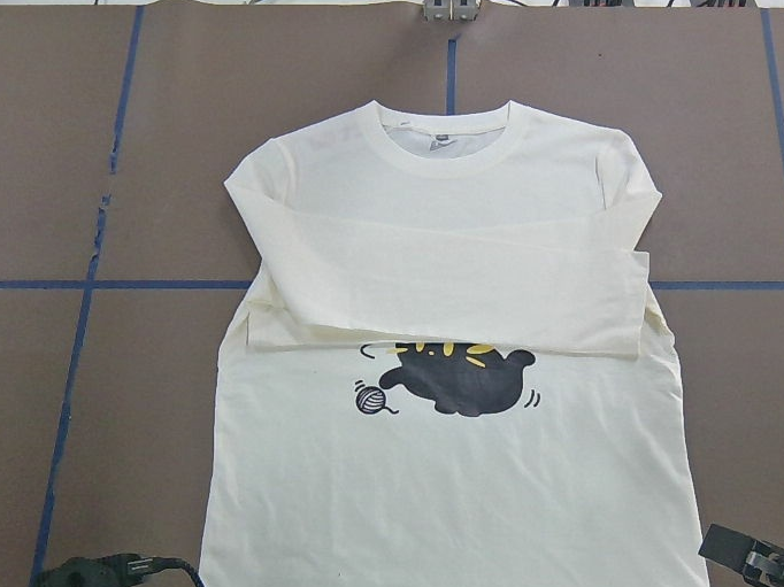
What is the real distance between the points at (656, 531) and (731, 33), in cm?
65.4
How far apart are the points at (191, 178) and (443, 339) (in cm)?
36.1
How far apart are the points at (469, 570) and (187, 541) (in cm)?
28.0
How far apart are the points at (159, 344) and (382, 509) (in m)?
0.305
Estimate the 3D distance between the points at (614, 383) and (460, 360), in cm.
16.6
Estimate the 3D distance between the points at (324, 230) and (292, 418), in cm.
22.7
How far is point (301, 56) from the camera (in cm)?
101.6
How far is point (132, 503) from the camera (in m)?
0.808
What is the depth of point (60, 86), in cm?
98.6
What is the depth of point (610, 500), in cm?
81.3
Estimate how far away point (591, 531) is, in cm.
79.9
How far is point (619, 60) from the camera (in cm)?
101.9
